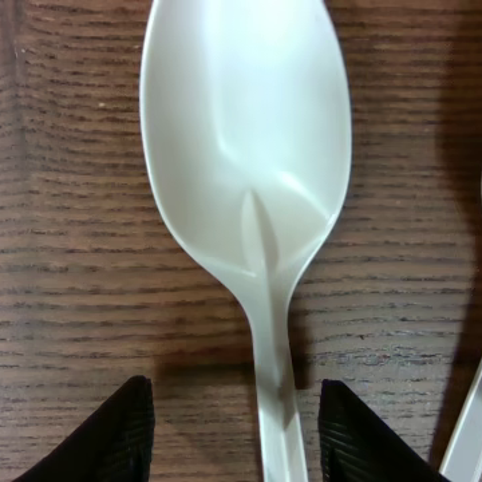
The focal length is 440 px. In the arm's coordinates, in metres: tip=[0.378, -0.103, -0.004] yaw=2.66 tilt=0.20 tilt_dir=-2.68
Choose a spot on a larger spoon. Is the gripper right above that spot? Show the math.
Larger spoon: at (247, 135)
Going straight down, the gripper lands at: (231, 379)
Gap right in the image ≈ 0.003 m
Gap up in the image ≈ 0.056 m
Image right, in the arm's axes = (cos(yaw), sin(yaw)) = (cos(2.66), sin(2.66)) = (-0.886, 0.463)
Image up, in the arm's axes = (-sin(yaw), cos(yaw)) = (-0.463, -0.886)
Move = gap right · image right + gap up · image up = 0.003 · (-0.886, 0.463) + 0.056 · (-0.463, -0.886) = (-0.029, -0.048) m
New position = tip + move = (0.378, -0.103) + (-0.029, -0.048) = (0.349, -0.151) m
Distance to move = √((-0.029)² + (-0.048)²) = 0.056 m
Lined up (within 0.02 m)? 0.056 ≥ 0.02, so no
